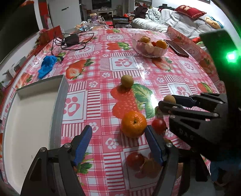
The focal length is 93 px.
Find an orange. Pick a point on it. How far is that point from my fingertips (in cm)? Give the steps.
Where the fingertips would meet: pixel (118, 126), depth ≈ 13.1 cm
Orange: pixel (134, 124), depth ≈ 11.6 cm
Ahead = object depth − fingertip depth = 11.6 − 13.1 = -1.5 cm
Right of the fingertips ≈ 2.1 cm
Down from the fingertips ≈ -0.7 cm
Distance = √(ahead² + right² + down²) = √((-1.5)² + 2.1² + (-0.7)²) = 2.7 cm
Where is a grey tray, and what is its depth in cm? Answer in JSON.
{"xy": [59, 108], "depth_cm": 13.8}
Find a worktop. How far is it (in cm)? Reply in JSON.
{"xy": [105, 50], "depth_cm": 27.8}
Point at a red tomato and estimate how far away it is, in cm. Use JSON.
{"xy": [134, 161], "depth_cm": 10.0}
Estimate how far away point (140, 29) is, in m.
0.46
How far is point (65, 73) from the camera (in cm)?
21.7
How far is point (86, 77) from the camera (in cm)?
20.3
